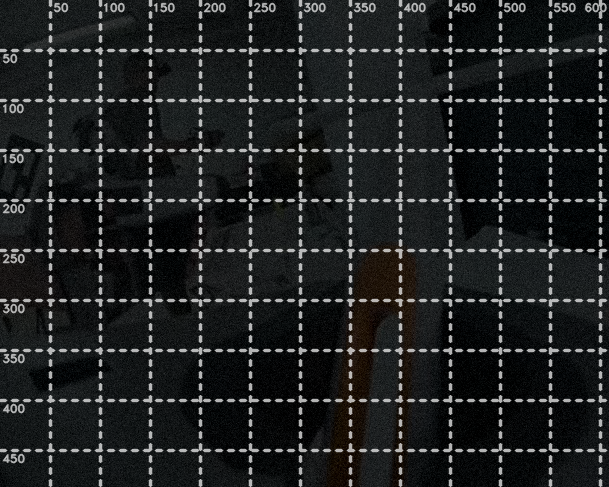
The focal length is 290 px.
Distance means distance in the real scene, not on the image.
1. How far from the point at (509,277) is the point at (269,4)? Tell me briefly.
approx 146.8 inches
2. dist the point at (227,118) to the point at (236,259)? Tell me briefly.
Best guess: 115.7 inches.
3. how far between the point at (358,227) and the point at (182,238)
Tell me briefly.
Close to 22.6 inches.
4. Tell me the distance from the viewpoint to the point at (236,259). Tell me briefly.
45.7 inches.
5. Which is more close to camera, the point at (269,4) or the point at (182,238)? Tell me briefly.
I'd say the point at (182,238).
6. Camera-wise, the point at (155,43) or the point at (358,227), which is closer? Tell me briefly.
The point at (358,227) is nearer.
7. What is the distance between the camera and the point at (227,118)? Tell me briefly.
Maybe 138.9 inches.
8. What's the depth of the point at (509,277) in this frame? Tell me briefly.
The point at (509,277) sits about 16.7 inches away.
